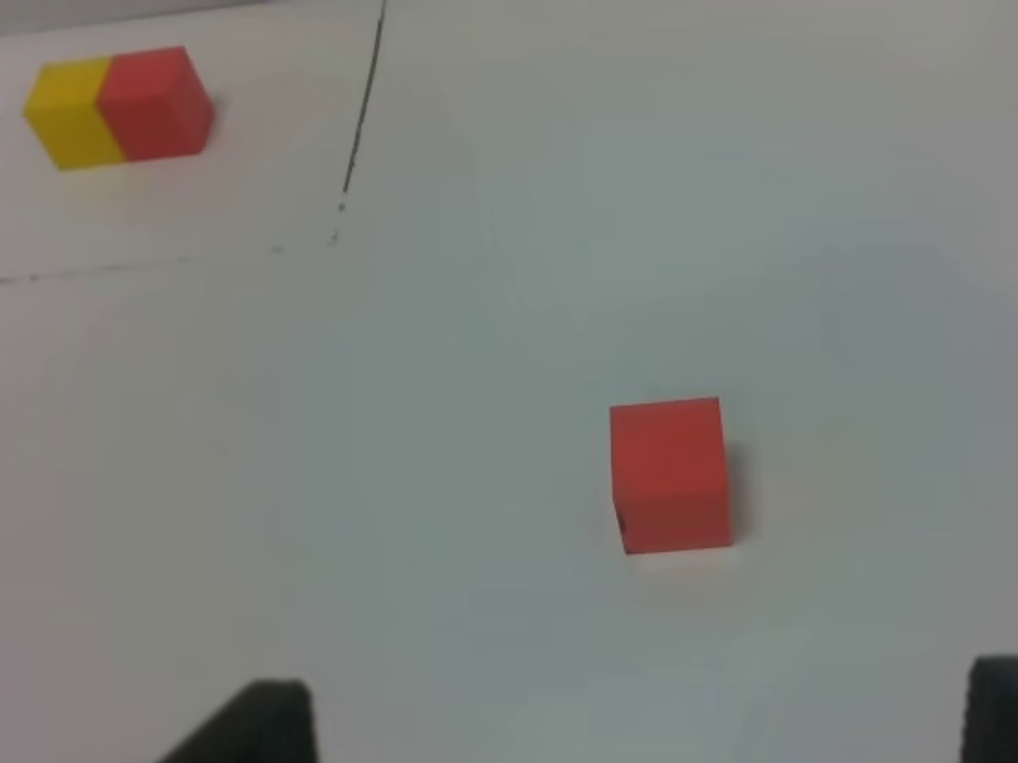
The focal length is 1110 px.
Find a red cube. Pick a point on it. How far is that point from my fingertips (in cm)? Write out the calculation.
Where the fingertips would meet: pixel (614, 720), depth ~ 12.0 cm
Red cube: pixel (672, 475), depth ~ 36.7 cm
Ahead = object depth - fingertip depth = 36.7 - 12.0 = 24.7 cm
Right of the fingertips ~ 2.4 cm
Down from the fingertips ~ -1.9 cm
Total distance = sqrt(ahead**2 + right**2 + down**2) = sqrt(24.7**2 + 2.4**2 + (-1.9)**2) = 24.9 cm
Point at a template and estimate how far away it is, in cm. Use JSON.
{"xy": [118, 107], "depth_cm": 53.5}
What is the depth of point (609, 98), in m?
0.561
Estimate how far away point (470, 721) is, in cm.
36.3
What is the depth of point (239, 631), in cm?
39.5
